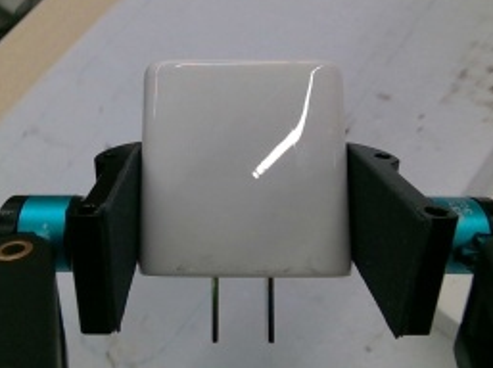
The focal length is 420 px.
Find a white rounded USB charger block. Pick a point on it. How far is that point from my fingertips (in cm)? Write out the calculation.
Where the fingertips would meet: at (240, 198), depth ≈ 11.4 cm
White rounded USB charger block: at (242, 211), depth ≈ 8.8 cm
Forward = object depth - fingertip depth = 8.8 - 11.4 = -2.6 cm
Right of the fingertips ≈ -0.2 cm
Down from the fingertips ≈ 0.1 cm
Distance = √(forward² + right² + down²) = √((-2.6)² + (-0.2)² + 0.1²) = 2.6 cm
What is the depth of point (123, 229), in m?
0.080
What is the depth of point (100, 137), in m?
0.277
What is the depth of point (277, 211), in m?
0.088
